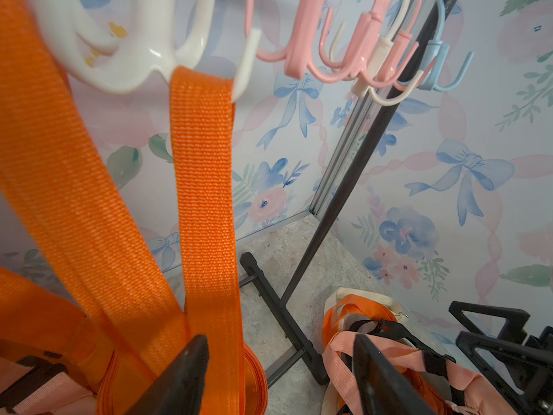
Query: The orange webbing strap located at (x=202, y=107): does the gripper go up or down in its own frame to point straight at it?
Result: Shift up.
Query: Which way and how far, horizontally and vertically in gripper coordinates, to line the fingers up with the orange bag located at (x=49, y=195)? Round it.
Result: It's 8 centimeters left and 6 centimeters up in the gripper's frame.
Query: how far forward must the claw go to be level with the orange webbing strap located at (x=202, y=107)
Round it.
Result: Roughly 4 centimeters.
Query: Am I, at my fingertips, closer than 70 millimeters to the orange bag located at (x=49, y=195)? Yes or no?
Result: No.
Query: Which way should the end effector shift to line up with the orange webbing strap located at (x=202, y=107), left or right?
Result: Left, judging by the image.
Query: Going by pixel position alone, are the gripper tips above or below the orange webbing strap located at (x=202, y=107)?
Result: The gripper tips appear below the orange webbing strap located at (x=202, y=107) in the image.
